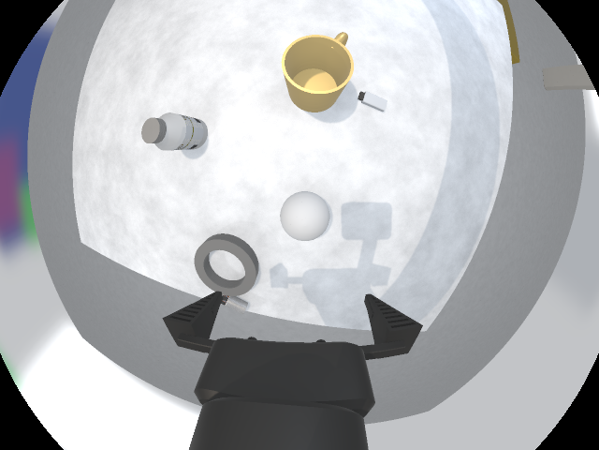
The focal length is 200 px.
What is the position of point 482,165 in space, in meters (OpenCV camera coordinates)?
(0.349, -0.113, 0.263)

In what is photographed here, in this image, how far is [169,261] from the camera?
1.130 feet

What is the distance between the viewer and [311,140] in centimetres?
26.8

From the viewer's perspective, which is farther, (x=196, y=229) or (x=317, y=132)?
(x=196, y=229)

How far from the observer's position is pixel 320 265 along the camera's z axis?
33.7 cm

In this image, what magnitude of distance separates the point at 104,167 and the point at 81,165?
116 mm

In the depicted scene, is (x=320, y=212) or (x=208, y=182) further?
(x=208, y=182)

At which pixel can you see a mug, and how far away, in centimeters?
(316,70), 22.7 centimeters

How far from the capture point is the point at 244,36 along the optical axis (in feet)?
0.680

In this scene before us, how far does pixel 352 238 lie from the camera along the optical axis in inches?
12.53

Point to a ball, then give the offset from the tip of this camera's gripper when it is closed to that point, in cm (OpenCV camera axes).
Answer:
(304, 216), offset (1.1, -6.5, 9.6)

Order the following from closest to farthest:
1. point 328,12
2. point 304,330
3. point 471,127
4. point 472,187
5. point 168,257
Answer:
point 328,12
point 471,127
point 472,187
point 168,257
point 304,330

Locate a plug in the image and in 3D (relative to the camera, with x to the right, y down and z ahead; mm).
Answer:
(372, 100), at (103, -174, 234)

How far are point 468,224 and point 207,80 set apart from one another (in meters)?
0.530

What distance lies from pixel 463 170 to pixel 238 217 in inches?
15.83

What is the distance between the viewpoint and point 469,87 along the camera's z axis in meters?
0.213

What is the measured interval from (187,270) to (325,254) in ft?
0.872

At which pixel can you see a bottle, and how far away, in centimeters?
[175,132], 18.9 centimeters

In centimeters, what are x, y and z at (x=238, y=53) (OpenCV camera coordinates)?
(-9.3, -25.8, 21.9)

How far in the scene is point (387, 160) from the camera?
0.898 feet

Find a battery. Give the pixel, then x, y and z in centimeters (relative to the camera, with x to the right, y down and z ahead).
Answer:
(235, 304), at (-11.9, 14.7, 34.5)

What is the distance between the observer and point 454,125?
24.4cm
